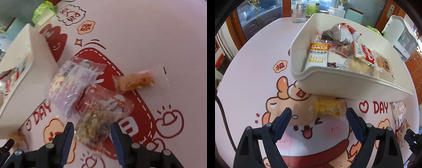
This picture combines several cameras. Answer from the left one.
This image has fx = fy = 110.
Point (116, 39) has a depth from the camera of 198 mm.
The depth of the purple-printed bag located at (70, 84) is 154 mm.
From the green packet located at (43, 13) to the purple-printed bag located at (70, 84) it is 411 mm.
